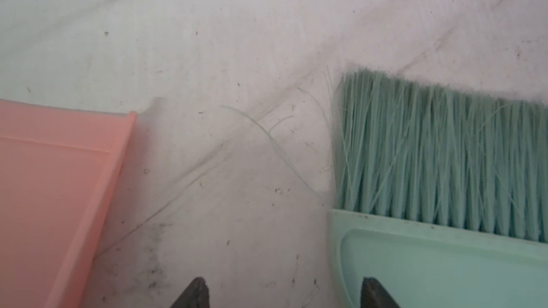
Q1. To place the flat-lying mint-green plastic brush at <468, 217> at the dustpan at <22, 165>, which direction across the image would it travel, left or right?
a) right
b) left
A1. b

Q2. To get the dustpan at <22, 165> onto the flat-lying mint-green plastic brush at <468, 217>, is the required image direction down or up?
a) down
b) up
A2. a

